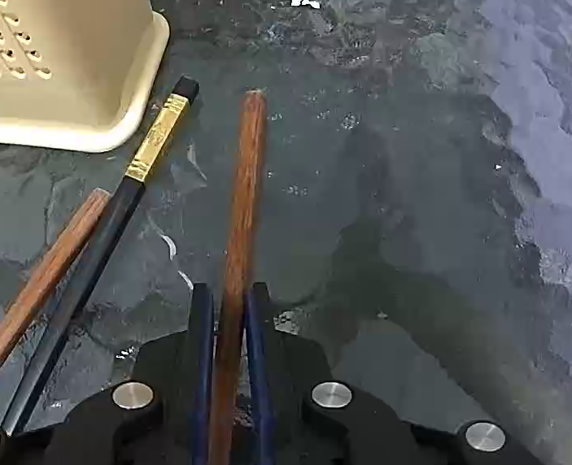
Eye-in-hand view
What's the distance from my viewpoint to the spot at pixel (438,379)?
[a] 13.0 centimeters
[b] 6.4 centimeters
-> [a]
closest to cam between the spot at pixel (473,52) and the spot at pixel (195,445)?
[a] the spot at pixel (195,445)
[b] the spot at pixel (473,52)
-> [a]
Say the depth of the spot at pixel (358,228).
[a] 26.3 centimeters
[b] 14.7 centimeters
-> [b]
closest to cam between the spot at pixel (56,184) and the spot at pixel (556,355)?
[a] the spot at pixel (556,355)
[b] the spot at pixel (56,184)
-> [a]
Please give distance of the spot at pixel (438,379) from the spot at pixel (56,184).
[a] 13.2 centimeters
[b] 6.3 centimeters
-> [a]
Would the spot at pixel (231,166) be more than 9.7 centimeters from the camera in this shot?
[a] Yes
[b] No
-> [a]
